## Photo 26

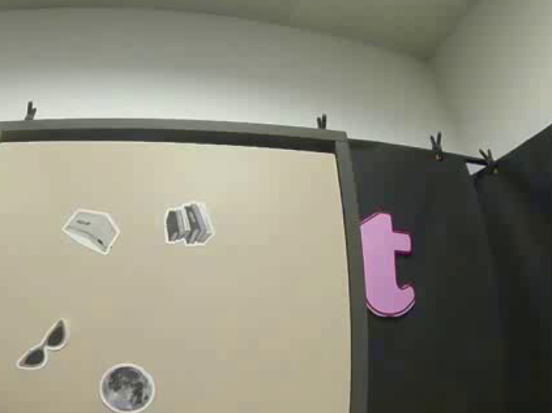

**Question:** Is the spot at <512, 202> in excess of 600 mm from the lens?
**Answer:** yes

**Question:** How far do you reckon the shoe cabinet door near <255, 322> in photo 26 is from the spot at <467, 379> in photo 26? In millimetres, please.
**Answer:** Roughly 852 mm.

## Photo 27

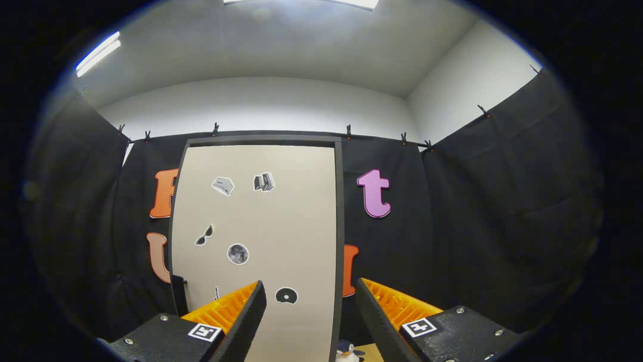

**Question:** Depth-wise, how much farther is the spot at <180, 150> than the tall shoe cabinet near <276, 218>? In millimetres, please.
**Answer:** The gap is 562 mm.

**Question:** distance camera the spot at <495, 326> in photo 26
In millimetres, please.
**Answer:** Looks like 931 mm.

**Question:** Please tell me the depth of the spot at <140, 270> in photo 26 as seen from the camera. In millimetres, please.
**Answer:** About 335 mm.

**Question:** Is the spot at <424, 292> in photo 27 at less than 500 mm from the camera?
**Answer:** no

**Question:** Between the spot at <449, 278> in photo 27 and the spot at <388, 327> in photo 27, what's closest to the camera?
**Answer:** The spot at <388, 327> in photo 27 is the nearer one.

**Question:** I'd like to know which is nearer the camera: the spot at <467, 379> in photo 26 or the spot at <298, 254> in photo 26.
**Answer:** The spot at <298, 254> in photo 26, I think.

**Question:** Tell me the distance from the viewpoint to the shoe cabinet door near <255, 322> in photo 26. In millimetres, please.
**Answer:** Approximately 333 mm.

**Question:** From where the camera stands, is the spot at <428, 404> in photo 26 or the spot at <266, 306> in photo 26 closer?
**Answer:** The spot at <266, 306> in photo 26, I think.

